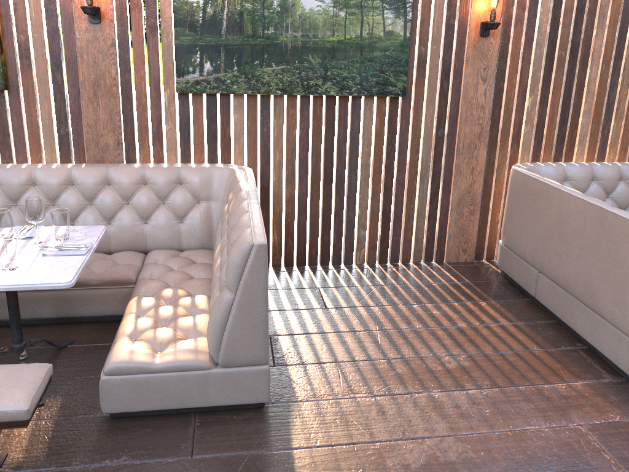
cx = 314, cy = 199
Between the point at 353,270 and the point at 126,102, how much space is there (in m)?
2.09

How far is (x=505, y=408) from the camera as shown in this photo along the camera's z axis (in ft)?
8.77

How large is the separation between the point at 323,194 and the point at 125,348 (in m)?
2.06

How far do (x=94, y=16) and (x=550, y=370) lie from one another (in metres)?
3.54

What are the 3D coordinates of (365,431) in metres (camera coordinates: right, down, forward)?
(0.23, 1.06, 2.48)

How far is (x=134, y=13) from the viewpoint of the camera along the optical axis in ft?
11.9

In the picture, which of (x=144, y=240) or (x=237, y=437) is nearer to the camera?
(x=237, y=437)

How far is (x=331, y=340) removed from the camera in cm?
324

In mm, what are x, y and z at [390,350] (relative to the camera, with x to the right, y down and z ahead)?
(441, 876, 3162)

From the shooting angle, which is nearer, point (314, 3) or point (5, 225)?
point (5, 225)

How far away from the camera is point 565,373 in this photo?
9.77 feet

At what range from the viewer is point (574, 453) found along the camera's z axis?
239cm

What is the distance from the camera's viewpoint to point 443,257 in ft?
14.7

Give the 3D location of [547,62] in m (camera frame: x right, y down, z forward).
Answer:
(1.79, -1.04, 4.17)

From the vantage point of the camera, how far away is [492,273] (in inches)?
169

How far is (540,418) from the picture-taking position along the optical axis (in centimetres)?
261

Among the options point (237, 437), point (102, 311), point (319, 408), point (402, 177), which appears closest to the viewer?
point (237, 437)

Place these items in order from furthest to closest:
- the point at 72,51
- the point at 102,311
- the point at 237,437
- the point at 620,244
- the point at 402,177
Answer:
1. the point at 402,177
2. the point at 72,51
3. the point at 102,311
4. the point at 620,244
5. the point at 237,437

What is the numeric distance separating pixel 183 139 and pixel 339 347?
6.06 ft

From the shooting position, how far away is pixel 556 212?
352cm

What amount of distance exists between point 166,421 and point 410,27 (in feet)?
9.73

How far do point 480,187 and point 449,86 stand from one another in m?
0.85

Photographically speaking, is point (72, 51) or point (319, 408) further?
point (72, 51)
